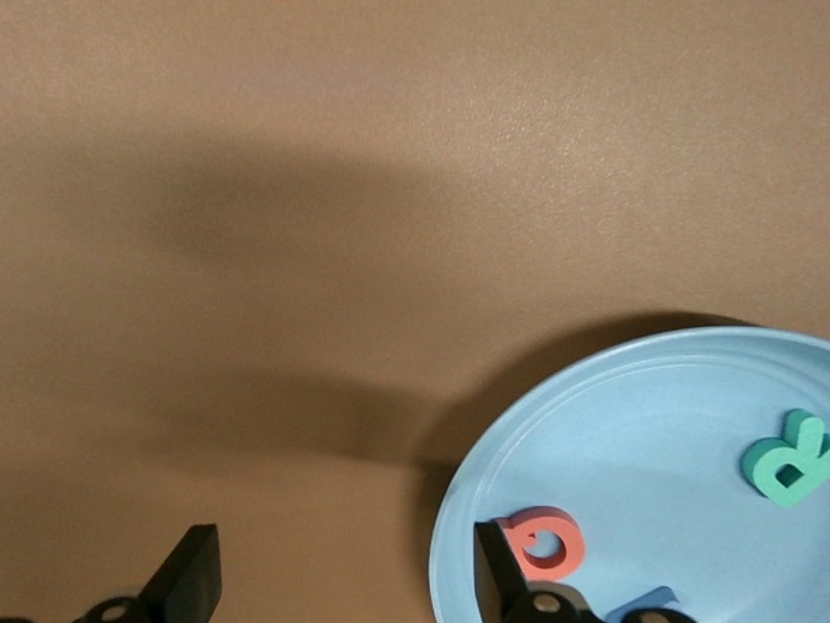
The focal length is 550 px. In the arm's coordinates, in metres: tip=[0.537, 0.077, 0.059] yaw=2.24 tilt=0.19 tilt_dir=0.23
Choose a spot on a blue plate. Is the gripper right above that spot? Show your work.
Blue plate: pixel (630, 440)
Going straight down, the gripper lands at: (366, 442)
Gap right in the image ~ 0.104 m
Gap up in the image ~ 0.004 m
Image right, in the arm's axes = (cos(yaw), sin(yaw)) = (cos(2.24), sin(2.24)) = (-0.620, 0.784)
Image up, in the arm's axes = (-sin(yaw), cos(yaw)) = (-0.784, -0.620)
Move = gap right * image right + gap up * image up = 0.104 * (-0.620, 0.784) + 0.004 * (-0.784, -0.620) = (-0.068, 0.079) m
New position = tip + move = (0.537, 0.077) + (-0.068, 0.079) = (0.469, 0.156) m
Length of the move = sqrt((-0.068)**2 + 0.079**2) = 0.104 m
Lined up (within 0.02 m)? 0.104 >= 0.02, so no
